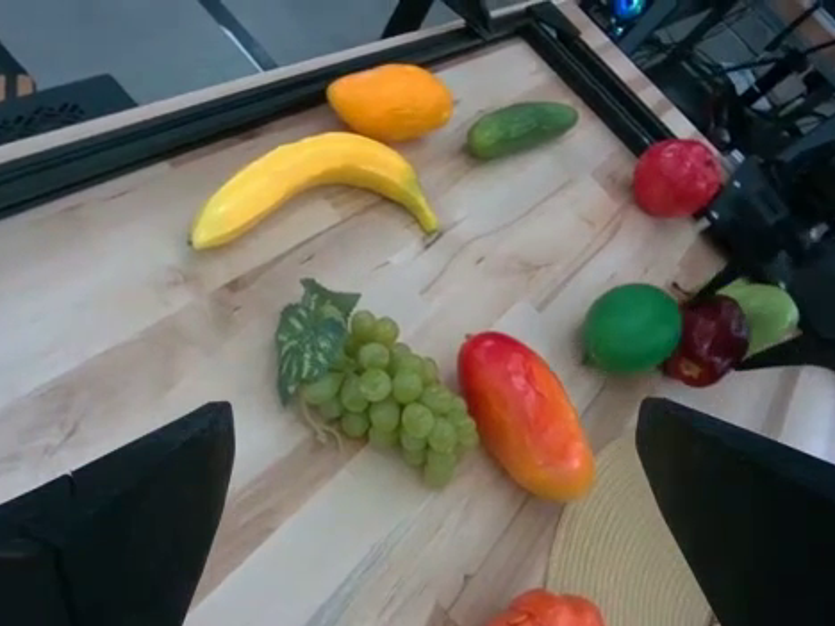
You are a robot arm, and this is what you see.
**Question:** in the frame, does the yellow banana sit left or right of the cucumber?
**Answer:** Left

**Question:** Is the orange fruit near (391, 98) too wide for a parallel gripper with a 43 mm stroke?
**Answer:** Yes

